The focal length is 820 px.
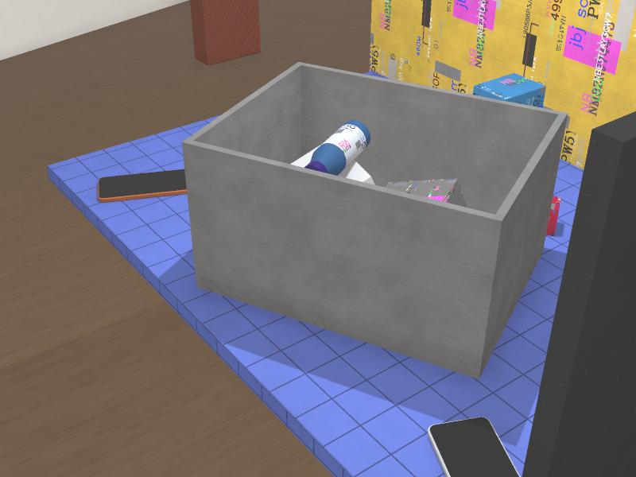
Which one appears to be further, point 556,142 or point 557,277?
point 557,277

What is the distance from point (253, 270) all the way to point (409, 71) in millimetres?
785

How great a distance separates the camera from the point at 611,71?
1286 millimetres

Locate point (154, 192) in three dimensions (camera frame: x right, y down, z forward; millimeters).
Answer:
(-263, -74, 1314)

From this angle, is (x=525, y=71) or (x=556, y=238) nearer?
(x=556, y=238)

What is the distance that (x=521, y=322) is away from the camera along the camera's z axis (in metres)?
1.051

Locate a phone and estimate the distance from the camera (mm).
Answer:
(141, 185), 1334 mm

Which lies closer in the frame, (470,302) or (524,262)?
(470,302)

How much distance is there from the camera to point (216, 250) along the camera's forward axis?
106.1cm

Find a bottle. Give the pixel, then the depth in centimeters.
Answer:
[340, 148], 104.1 centimeters

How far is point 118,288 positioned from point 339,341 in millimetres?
1409

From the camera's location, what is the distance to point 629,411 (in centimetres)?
60.8

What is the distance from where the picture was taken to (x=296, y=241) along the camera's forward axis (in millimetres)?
988

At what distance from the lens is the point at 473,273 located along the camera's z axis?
35.06 inches

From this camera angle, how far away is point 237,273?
1.064 metres

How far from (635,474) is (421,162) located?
0.608m

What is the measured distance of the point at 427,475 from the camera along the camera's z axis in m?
0.843

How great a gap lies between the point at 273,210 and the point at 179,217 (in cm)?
32.8

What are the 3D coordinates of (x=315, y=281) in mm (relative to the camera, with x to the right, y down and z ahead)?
(-3, 52, 1006)
